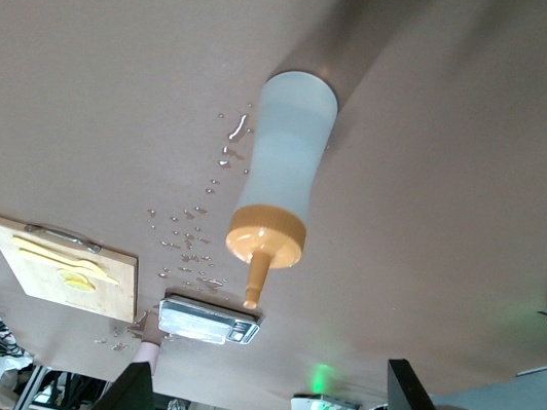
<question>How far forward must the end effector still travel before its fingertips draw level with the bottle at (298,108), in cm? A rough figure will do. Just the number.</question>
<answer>17</answer>
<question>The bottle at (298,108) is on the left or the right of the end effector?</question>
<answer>right</answer>
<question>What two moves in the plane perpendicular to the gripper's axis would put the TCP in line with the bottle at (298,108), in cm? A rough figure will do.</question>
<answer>1 right / 13 up</answer>
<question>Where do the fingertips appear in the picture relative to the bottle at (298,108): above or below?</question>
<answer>below</answer>
